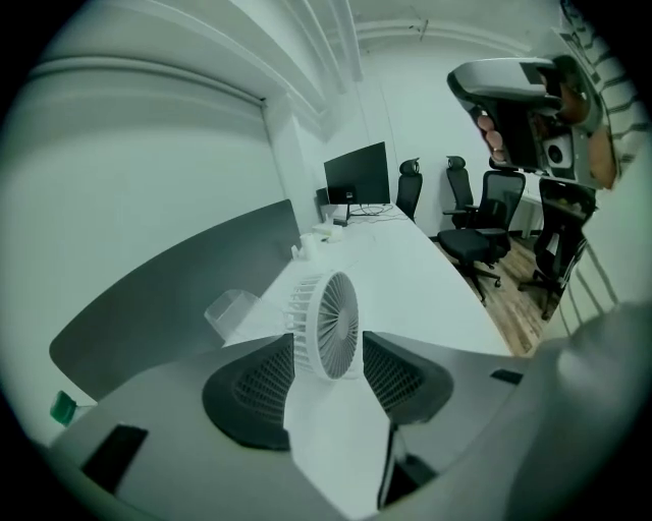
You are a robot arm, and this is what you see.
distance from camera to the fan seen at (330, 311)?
Looks like 158 mm.

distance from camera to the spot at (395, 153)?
Looks like 1590 mm.

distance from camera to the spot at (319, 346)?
Looks like 135 mm.

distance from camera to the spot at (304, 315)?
Looks like 135 mm.

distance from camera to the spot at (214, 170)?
Looks like 532 mm.

